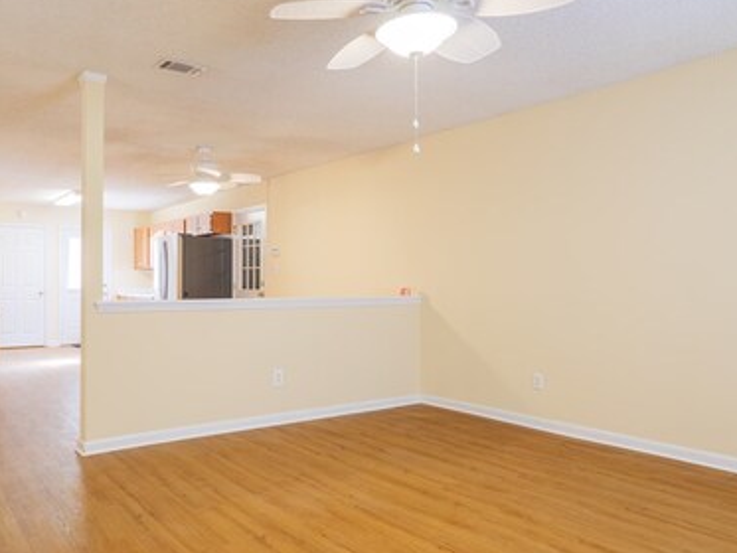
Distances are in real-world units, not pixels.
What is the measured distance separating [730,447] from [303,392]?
2740 millimetres

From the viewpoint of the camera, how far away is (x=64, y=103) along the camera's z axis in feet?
13.1

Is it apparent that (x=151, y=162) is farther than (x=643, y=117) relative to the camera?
Yes

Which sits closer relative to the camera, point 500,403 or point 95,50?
point 95,50

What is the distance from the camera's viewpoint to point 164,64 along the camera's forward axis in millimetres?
3406

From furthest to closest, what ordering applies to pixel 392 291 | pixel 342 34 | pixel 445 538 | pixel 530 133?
pixel 392 291
pixel 530 133
pixel 342 34
pixel 445 538

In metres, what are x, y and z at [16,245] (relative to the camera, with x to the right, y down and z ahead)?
(-5.77, -0.50, 8.70)

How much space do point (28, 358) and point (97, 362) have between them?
17.0ft

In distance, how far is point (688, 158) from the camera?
3850 millimetres

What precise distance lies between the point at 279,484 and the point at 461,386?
2351 millimetres

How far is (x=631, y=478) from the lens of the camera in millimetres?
3477

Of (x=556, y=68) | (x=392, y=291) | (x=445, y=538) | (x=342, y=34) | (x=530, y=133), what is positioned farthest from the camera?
(x=392, y=291)

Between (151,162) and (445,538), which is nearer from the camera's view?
(445,538)

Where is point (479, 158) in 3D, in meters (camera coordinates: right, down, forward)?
(0.88, -0.97, 4.97)

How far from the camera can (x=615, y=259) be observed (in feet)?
13.7

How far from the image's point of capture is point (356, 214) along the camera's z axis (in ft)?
20.1

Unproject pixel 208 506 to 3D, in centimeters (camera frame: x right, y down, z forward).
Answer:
(-79, 113, 273)

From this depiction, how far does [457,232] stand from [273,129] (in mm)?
1827

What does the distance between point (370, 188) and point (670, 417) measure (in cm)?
330

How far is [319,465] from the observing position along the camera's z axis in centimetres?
346

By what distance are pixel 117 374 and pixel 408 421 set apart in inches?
89.5

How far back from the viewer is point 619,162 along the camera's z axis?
163 inches

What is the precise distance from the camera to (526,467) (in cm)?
361
